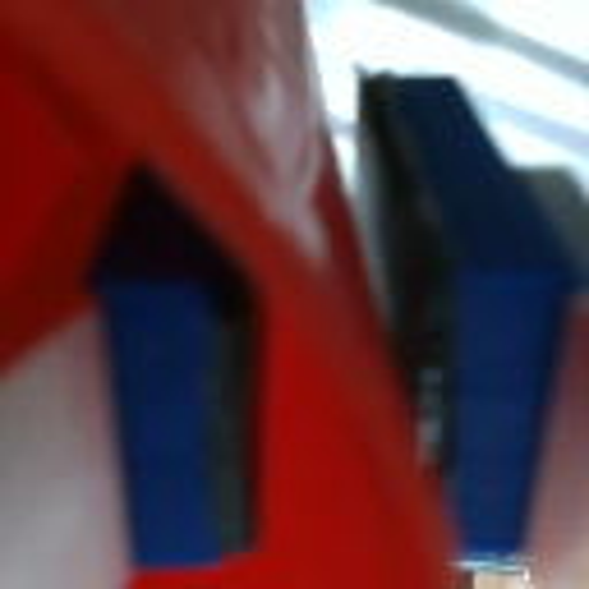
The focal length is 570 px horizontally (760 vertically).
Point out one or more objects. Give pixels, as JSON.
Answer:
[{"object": "blurred red cup", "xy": [94, 140]}]

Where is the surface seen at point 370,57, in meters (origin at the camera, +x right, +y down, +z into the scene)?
(0.028, -0.066, 0.214)

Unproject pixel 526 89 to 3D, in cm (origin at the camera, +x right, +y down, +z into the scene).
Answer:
(9.1, -6.0, 22.6)

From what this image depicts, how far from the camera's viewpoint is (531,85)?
8.90 inches

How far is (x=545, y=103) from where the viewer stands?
0.23 metres

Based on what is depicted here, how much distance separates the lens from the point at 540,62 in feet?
0.73

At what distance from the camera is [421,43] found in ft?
0.70

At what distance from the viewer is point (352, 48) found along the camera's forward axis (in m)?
0.21

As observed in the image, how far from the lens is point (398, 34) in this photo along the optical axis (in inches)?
8.31

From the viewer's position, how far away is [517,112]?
0.750ft

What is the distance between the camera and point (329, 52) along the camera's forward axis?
20.9cm
